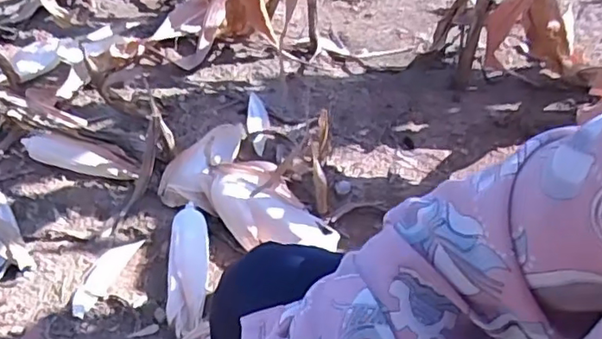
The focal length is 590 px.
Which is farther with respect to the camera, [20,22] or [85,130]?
[20,22]

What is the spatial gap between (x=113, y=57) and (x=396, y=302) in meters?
1.020

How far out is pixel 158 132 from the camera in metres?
0.940

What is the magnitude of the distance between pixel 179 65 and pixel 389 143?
472 mm

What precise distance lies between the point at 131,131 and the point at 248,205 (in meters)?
0.292

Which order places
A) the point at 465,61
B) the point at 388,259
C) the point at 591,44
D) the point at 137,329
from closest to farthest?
the point at 388,259
the point at 137,329
the point at 465,61
the point at 591,44

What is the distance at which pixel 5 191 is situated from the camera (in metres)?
0.984

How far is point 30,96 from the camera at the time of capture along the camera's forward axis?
1.036 meters

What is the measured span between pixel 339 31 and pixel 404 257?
1040 mm

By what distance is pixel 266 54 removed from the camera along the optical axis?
131.6 centimetres

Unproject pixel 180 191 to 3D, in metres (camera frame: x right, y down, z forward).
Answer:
(-0.205, 0.038, 0.986)

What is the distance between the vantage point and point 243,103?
1177 mm

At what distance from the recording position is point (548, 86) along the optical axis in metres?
1.226

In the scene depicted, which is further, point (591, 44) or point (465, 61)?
point (591, 44)

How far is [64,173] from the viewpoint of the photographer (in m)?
1.004

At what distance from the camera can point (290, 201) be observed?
37.33 inches

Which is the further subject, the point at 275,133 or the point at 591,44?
the point at 591,44

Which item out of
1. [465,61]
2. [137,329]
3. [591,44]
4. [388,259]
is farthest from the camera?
[591,44]

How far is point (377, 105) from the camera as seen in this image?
3.903 feet

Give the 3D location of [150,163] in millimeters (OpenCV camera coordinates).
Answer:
(-249, -9, 960)

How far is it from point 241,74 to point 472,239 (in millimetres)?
955

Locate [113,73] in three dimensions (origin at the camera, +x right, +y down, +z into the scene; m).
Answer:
(-0.384, -0.194, 1.190)

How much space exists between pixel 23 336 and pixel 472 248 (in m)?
0.713
